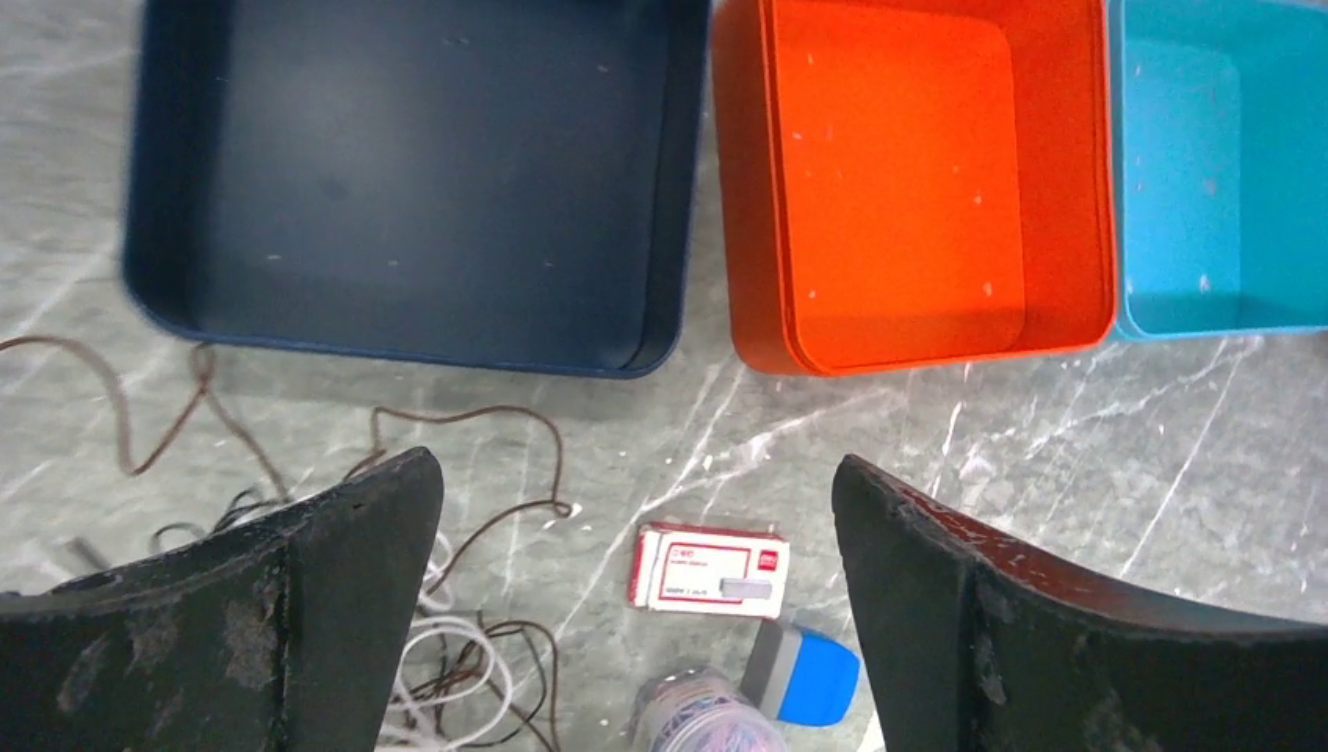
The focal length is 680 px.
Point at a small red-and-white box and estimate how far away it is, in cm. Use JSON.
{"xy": [707, 571], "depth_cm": 31.2}
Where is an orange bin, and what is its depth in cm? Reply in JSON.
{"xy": [915, 124], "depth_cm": 35.7}
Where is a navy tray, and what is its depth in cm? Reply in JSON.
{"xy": [412, 163], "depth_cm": 27.9}
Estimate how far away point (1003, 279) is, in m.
0.379
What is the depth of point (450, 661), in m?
0.292
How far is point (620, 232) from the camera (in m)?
0.308
